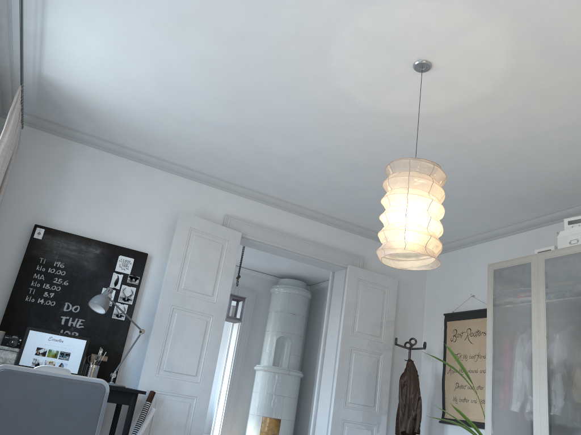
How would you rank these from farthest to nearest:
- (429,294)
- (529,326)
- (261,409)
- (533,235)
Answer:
1. (261,409)
2. (529,326)
3. (429,294)
4. (533,235)

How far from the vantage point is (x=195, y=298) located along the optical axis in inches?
180

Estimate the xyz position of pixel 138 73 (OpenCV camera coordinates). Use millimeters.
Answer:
(-1063, -1072, 3509)

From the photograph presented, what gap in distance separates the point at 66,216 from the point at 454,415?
4.14 m

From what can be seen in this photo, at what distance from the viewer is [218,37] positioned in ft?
9.96

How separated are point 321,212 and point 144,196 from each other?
186 cm

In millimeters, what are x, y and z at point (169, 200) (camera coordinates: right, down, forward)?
(-1156, -253, 4801)

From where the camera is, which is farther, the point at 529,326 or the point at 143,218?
the point at 529,326

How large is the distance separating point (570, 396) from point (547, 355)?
0.51 meters

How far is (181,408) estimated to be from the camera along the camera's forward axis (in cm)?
429

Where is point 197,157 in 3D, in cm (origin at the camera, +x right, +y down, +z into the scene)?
(-85, -64, 463)

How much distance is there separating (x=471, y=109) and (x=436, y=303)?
2975 mm

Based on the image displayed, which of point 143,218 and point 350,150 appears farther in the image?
point 143,218

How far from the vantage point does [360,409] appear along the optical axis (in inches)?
201

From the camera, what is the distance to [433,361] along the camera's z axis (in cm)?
553

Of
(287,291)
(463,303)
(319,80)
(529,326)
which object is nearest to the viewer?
(319,80)

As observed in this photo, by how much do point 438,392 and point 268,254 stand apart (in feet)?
9.80

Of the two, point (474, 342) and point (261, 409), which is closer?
point (474, 342)

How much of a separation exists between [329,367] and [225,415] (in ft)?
9.78

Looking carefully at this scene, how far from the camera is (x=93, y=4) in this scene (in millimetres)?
2928

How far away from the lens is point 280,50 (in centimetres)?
306

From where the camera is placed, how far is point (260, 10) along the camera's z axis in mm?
2774

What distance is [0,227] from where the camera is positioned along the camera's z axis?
409 centimetres
